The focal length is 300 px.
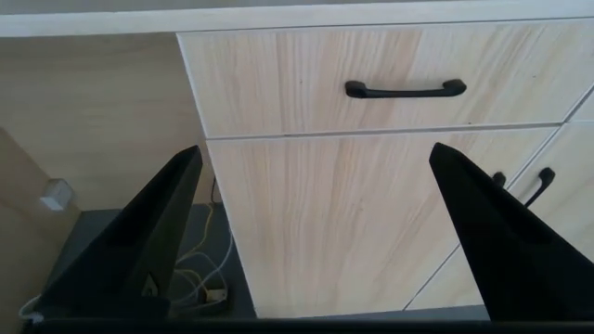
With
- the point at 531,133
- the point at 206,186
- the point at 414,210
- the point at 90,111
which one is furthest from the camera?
the point at 206,186

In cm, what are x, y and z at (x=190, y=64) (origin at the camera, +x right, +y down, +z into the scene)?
(-10.2, -10.0, 29.7)

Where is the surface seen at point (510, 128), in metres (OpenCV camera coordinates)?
(0.281, -0.049, 0.388)

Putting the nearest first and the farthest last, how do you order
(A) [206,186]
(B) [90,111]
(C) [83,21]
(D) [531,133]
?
(C) [83,21] < (D) [531,133] < (B) [90,111] < (A) [206,186]

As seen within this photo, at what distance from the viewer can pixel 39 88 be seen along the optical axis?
0.849 m

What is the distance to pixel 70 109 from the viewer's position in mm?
910

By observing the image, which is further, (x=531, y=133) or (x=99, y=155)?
(x=99, y=155)

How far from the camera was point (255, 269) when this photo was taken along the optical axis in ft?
2.158

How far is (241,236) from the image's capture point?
0.544 m

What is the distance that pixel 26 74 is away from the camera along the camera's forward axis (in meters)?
0.816

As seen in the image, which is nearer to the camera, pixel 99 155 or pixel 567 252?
pixel 567 252

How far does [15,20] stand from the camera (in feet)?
0.826

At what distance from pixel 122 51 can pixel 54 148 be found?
501 millimetres

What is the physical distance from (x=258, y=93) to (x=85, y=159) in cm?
102.2

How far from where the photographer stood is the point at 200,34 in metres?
0.276

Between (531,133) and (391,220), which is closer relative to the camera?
(531,133)

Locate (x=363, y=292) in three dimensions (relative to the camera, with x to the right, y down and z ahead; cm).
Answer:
(18.4, 33.9, 80.6)

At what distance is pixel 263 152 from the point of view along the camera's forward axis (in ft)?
1.286

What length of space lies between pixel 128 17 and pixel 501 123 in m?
0.431

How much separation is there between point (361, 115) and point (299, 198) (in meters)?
0.174

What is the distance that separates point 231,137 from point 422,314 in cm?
90.2

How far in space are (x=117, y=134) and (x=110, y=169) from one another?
0.199 m

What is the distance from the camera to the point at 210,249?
1.201 metres
